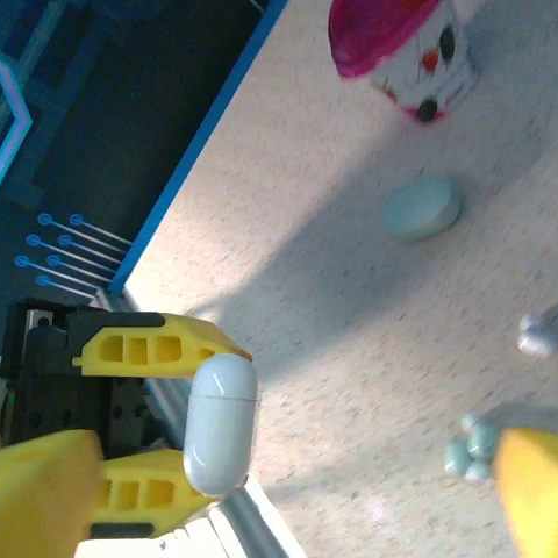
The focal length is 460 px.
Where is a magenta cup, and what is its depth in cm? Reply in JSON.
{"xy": [407, 45], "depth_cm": 31.9}
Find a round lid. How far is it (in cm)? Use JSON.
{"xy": [367, 29], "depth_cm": 32.3}
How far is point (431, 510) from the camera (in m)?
0.279
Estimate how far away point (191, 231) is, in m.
0.614
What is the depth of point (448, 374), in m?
0.303
